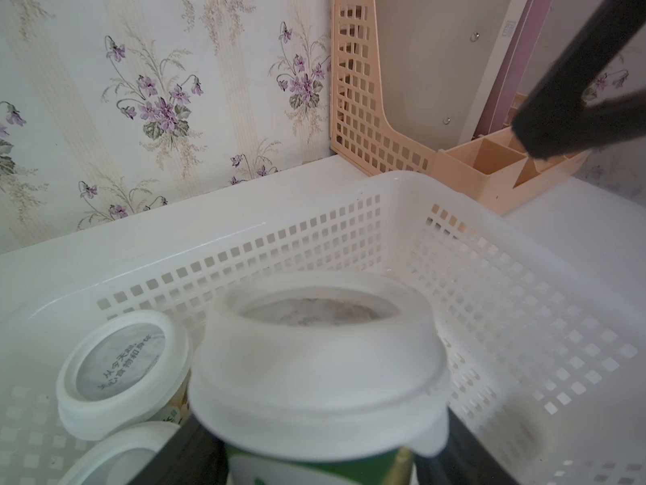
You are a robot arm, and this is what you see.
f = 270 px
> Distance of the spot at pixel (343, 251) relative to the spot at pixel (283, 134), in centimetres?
Somewhere around 31.1 cm.
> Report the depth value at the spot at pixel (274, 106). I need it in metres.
I'd say 0.470 m.
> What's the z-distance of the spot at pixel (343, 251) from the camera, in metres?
That's 0.284 m.
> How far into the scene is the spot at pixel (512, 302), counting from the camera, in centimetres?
I'd estimate 22.4 cm.
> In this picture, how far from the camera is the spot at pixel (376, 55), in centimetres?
Maybe 38.0 cm.
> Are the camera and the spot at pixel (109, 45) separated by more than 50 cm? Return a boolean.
False
